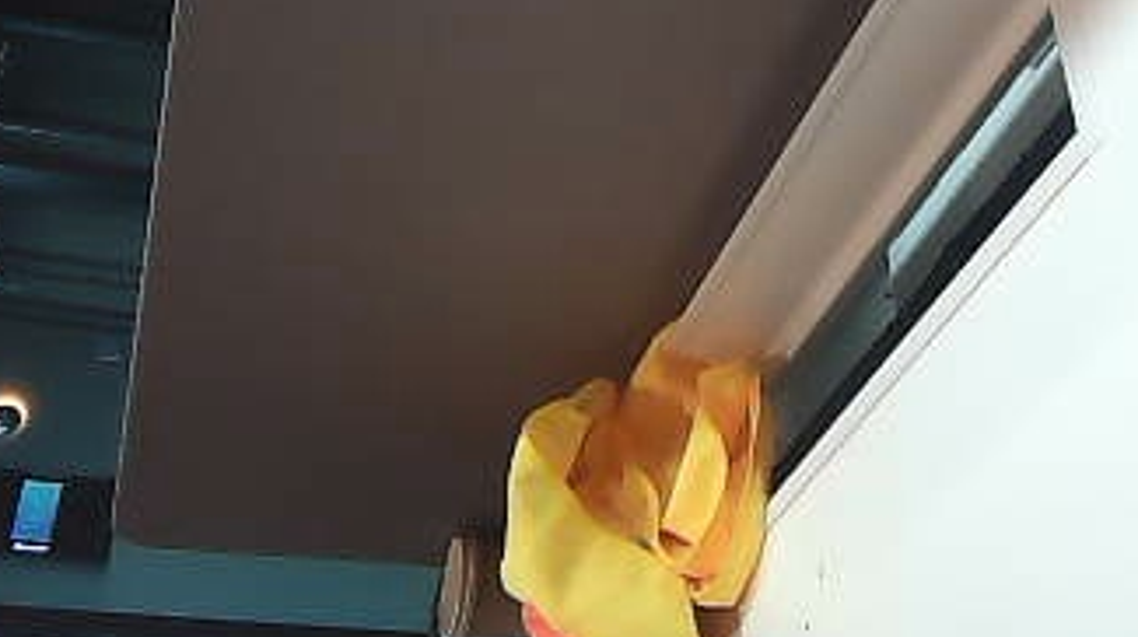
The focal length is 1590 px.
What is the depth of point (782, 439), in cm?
88.4
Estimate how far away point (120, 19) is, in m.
5.289
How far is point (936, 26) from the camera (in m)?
0.704
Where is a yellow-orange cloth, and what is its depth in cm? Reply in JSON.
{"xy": [635, 484], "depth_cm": 94.0}
